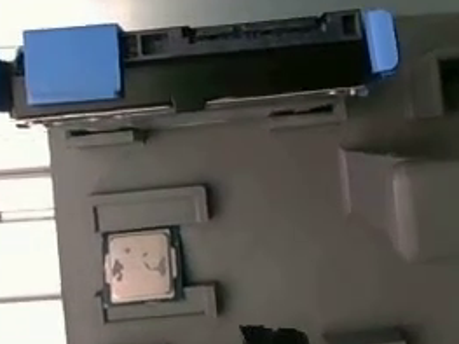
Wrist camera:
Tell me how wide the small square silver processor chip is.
0.033 metres.

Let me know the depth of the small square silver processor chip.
0.328 metres.

